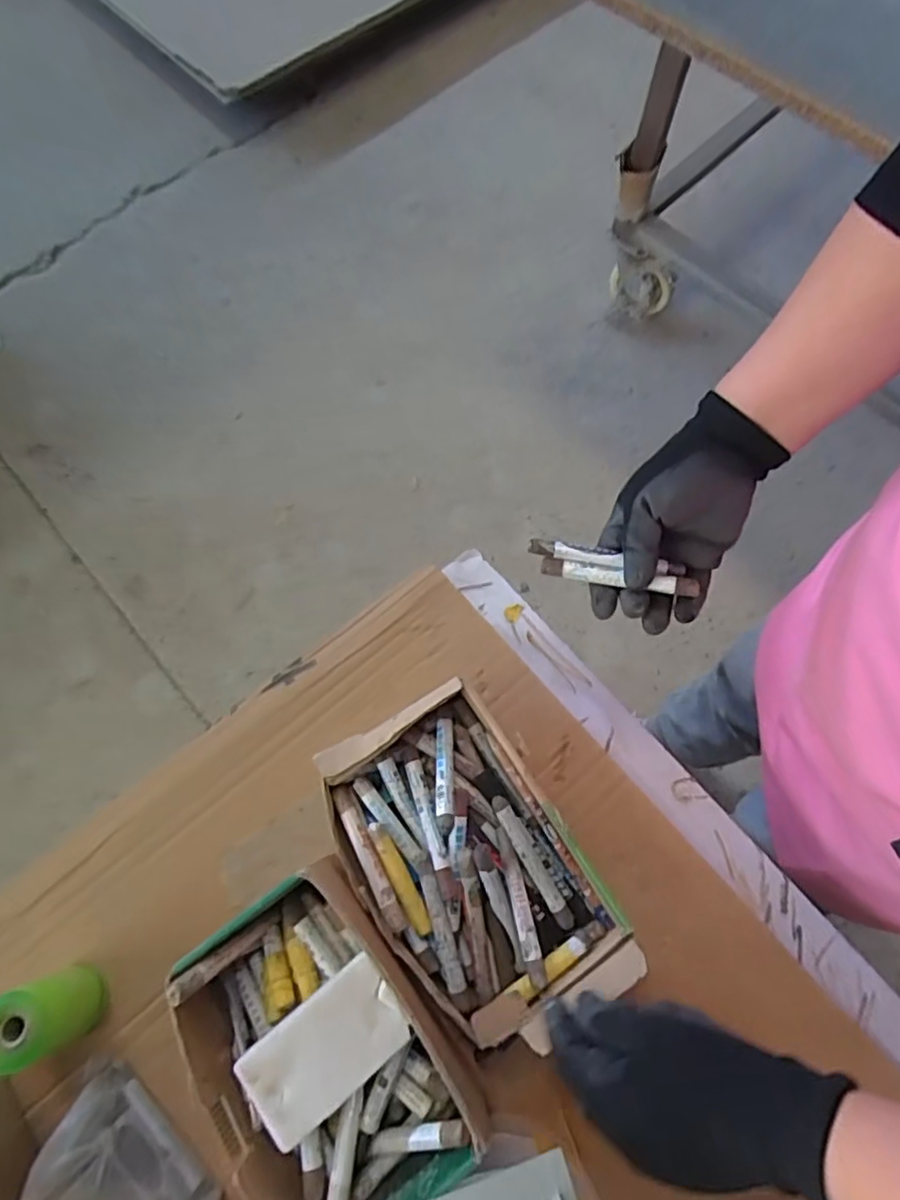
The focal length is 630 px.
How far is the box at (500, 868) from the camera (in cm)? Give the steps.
Edges: (339, 741), (545, 1055)
Actual span ≈ 27.8 cm
Span in the image = sqrt((545 - 339)^2 + (1055 - 741)^2) = 376 px
Distance from the camera = focal length * actual span / span in the image = 630 * 27.8 / 376 = 46.6 cm
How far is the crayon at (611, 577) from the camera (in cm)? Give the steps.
Edges: (541, 566), (699, 590)
Actual span ≈ 11.5 cm
Span in the image = sqrt((699 - 541)^2 + (590 - 566)^2) = 160 px
Distance from the camera = focal length * actual span / span in the image = 630 * 11.5 / 160 = 45.3 cm
